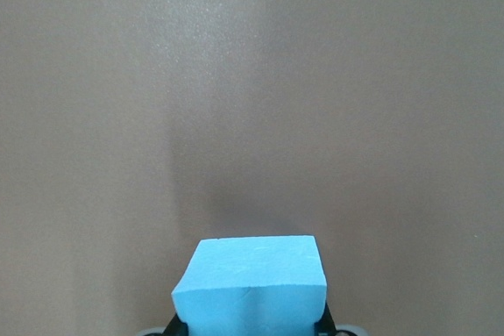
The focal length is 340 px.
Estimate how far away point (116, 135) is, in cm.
17.1
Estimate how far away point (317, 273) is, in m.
0.130
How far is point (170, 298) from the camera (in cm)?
18.6
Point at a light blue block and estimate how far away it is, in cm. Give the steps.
Position in the image: (250, 296)
Opposite edges: (178, 314), (322, 314)
Size in pixels = 322 - 178 = 144 px
Physical size ≈ 5.2 cm
Distance from the camera = focal length · physical size / size in pixels = 340 · 5.2 / 144 = 12.3 cm
